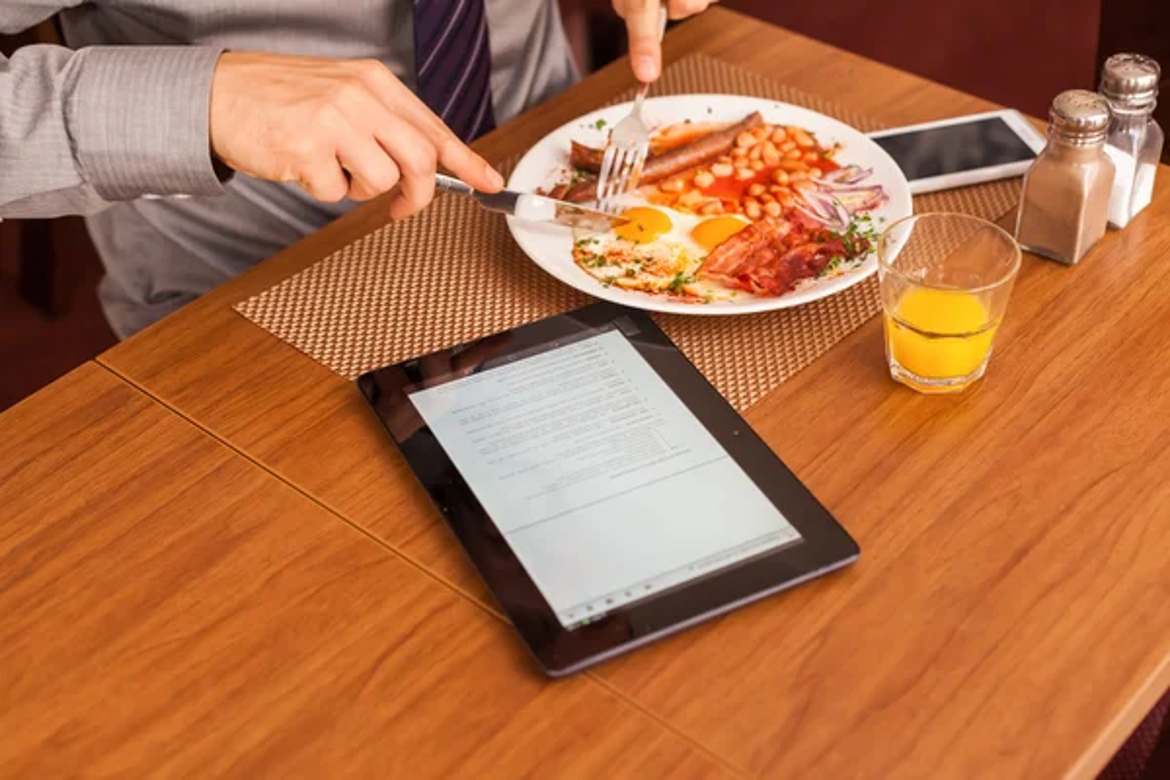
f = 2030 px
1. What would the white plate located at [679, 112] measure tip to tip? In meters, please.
It measures roughly 0.25 m.
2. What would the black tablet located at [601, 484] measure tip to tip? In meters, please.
It measures roughly 0.25 m.
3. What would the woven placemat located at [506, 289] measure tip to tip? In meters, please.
It measures roughly 0.46 m.
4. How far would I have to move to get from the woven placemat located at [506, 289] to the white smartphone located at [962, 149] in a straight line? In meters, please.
About 0.31 m.
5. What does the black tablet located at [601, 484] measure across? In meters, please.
Maybe 0.17 m.
